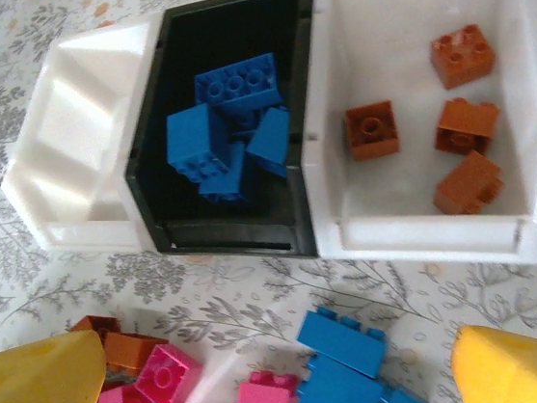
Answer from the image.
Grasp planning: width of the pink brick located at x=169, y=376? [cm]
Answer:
My estimate is 4 centimetres.
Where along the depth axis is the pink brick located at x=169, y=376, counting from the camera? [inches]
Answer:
I'd estimate 10 inches.
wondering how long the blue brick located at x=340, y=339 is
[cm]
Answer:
5 centimetres, roughly.
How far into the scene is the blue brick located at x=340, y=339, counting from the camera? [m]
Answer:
0.21 metres or so.
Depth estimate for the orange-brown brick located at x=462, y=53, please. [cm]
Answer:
Roughly 25 centimetres from the viewpoint.
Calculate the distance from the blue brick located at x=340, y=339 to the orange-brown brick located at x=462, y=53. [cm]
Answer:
Just about 20 centimetres.
